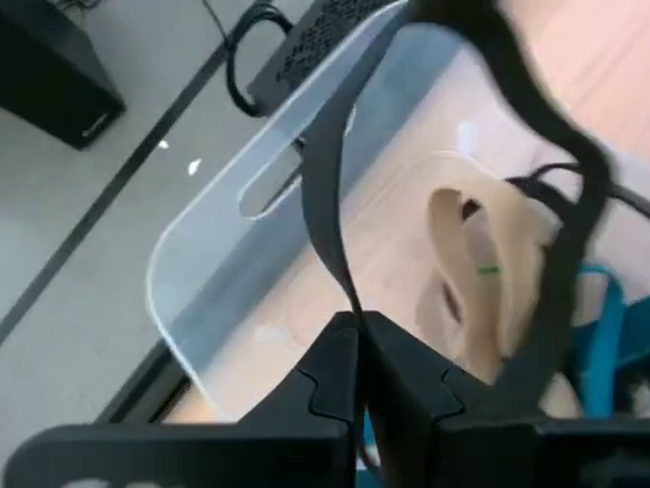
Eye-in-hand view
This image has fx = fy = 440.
* **the bin at <217, 231> depth (from camera) (inches):** 6.3
* **pixel <23, 152> camera range (inches):** 65.5
* **camera depth of pixel <18, 206> (inches):** 62.2
